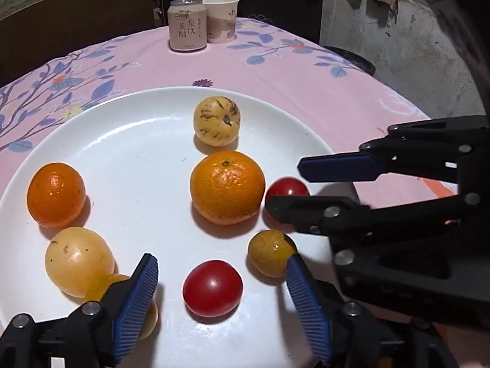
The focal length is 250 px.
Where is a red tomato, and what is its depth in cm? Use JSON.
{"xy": [212, 288], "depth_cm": 11.9}
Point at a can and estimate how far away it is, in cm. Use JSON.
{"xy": [187, 15], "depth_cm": 32.8}
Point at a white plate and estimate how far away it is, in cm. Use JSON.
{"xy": [134, 150], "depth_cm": 21.4}
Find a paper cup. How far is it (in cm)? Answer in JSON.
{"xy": [221, 9], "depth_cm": 35.3}
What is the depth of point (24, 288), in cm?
11.9
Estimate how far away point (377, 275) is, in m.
0.065
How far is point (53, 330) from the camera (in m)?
0.065
